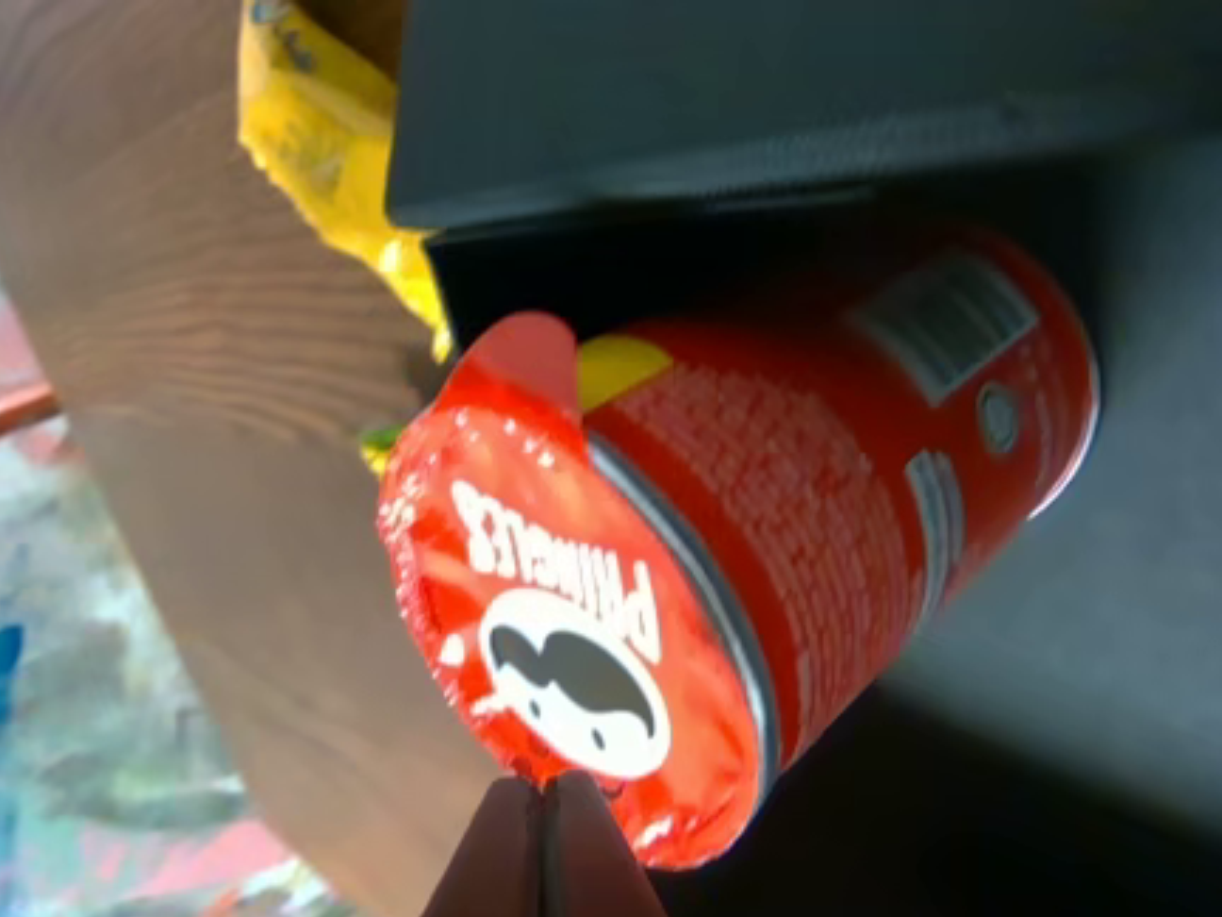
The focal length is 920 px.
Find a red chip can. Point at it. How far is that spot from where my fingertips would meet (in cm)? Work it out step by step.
Where the fingertips would meet: at (527, 841), depth ≈ 9.5 cm
Red chip can: at (697, 499), depth ≈ 9.8 cm
Forward = object depth − fingertip depth = 9.8 − 9.5 = 0.3 cm
Right of the fingertips ≈ 1.8 cm
Down from the fingertips ≈ -3.5 cm
Total distance = √(forward² + right² + down²) = √(0.3² + 1.8² + (-3.5)²) = 3.9 cm
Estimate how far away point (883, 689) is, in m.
0.217
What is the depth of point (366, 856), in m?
0.646
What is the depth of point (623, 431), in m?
0.101
